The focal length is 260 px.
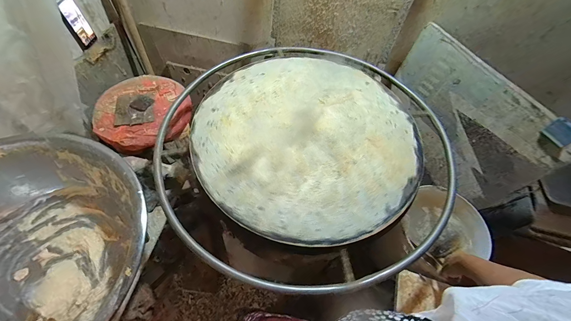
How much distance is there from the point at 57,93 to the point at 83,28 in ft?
0.91

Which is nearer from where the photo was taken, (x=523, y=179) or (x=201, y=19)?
(x=523, y=179)

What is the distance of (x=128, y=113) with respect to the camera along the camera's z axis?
0.87 metres

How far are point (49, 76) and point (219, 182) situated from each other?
732 mm

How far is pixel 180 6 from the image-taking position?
106.0 cm

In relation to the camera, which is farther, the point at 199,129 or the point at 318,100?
the point at 318,100

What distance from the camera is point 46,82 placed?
84.8 centimetres

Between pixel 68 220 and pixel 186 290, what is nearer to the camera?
pixel 68 220

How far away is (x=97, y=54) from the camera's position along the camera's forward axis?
1.03 metres

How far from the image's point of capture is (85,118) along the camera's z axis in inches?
37.23

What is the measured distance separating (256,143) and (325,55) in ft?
1.63

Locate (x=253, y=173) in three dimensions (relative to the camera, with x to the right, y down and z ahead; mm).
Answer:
(-80, 32, 642)

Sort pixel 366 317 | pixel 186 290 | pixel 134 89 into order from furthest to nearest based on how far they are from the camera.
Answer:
1. pixel 186 290
2. pixel 134 89
3. pixel 366 317

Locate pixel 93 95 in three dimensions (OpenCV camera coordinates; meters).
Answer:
(-0.766, -0.260, 1.025)

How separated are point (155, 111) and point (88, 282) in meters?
0.54

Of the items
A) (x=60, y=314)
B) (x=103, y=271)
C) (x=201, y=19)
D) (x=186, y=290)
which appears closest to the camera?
(x=60, y=314)

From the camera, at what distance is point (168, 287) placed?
48.59 inches

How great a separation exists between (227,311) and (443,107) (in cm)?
127.4

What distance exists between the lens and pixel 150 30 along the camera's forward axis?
3.768 feet

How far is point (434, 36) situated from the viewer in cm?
89.3

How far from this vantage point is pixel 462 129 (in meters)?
0.91

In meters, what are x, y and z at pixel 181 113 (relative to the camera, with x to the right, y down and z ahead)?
(-0.374, -0.169, 0.924)

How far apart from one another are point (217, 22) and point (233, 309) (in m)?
1.29
